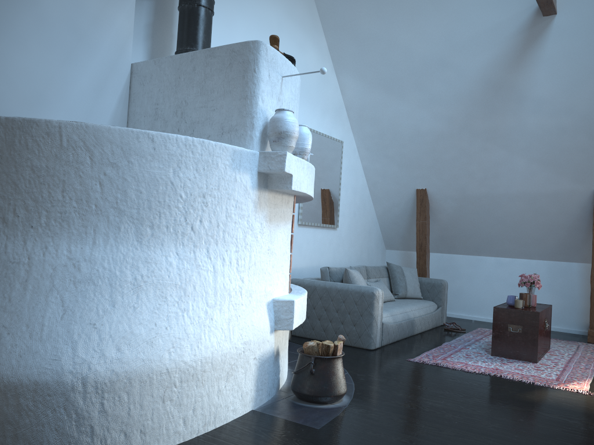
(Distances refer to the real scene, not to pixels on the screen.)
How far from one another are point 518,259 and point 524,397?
13.0ft

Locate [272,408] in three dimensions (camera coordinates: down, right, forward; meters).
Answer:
(1.16, -0.15, 3.20)

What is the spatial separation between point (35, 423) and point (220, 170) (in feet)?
5.13

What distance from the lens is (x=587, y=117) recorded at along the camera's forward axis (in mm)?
5718

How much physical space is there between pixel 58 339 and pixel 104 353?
8.1 inches

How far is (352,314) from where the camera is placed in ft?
16.9

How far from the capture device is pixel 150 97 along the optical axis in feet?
12.3

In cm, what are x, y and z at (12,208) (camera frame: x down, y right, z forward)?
(-7, -143, 258)

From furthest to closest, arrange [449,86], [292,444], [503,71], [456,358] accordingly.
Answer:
[449,86] → [503,71] → [456,358] → [292,444]

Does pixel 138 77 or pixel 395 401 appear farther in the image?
pixel 138 77

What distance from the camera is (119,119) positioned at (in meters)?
3.81

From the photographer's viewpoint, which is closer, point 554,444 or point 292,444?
point 292,444

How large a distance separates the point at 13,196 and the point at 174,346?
1.11 m

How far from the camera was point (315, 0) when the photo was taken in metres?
6.34

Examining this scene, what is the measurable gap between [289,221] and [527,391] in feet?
7.31

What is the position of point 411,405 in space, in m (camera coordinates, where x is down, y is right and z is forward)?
(1.21, 0.76, 3.41)

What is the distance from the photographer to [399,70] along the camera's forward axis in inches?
252

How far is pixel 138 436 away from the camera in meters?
2.39

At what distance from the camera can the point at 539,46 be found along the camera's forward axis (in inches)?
216

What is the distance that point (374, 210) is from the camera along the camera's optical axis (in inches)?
316

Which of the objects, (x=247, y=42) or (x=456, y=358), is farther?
(x=456, y=358)

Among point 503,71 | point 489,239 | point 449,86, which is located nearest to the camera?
point 503,71

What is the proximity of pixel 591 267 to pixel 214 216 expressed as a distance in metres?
5.28
